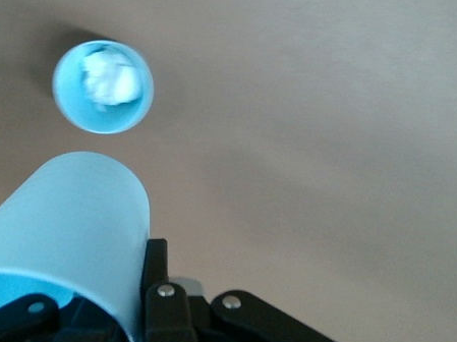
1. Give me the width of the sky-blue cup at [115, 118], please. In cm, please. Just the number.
9.3
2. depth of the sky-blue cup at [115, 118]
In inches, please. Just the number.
14.9
